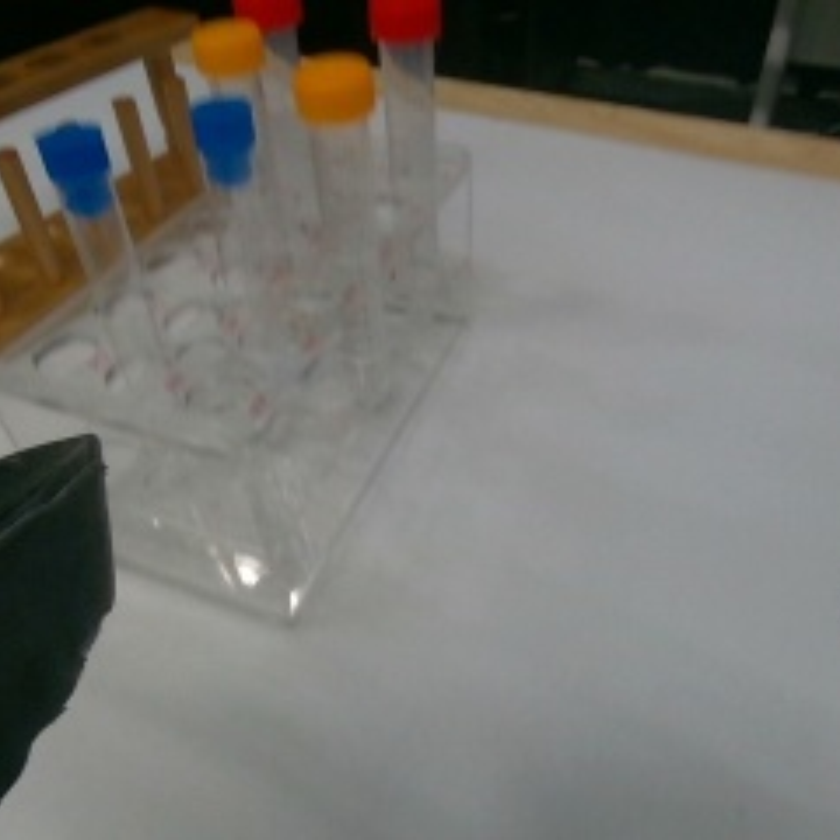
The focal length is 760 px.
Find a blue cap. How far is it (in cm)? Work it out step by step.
Pixel: (225, 131)
Edges: (219, 101), (235, 183)
Apparent span = √((235 − 219)² + (183 − 101)²) = 84 px
Physical span ≈ 2.0 cm
Distance from the camera = focal length × physical span ÷ apparent span = 760 × 2.0 ÷ 84 = 18.1 cm
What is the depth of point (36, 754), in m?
0.19
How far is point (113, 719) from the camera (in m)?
0.20
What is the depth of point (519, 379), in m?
0.29
